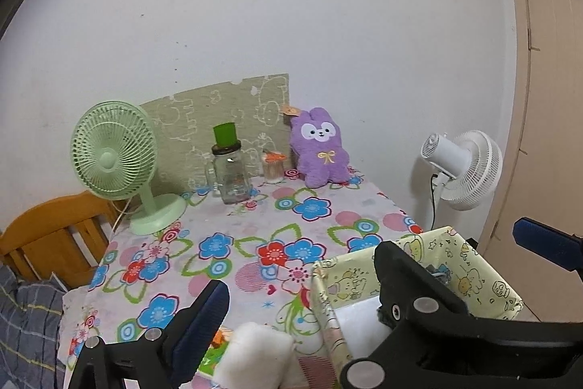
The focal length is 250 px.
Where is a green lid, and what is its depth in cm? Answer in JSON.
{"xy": [226, 131], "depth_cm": 49.3}
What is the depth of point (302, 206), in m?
0.545
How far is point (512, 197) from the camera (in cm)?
98.2
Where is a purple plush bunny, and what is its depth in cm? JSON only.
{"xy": [316, 140], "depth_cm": 59.6}
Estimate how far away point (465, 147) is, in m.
0.724
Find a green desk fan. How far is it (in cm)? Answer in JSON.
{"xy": [126, 163], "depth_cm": 35.6}
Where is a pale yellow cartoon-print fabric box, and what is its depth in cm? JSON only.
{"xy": [345, 280], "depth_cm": 28.0}
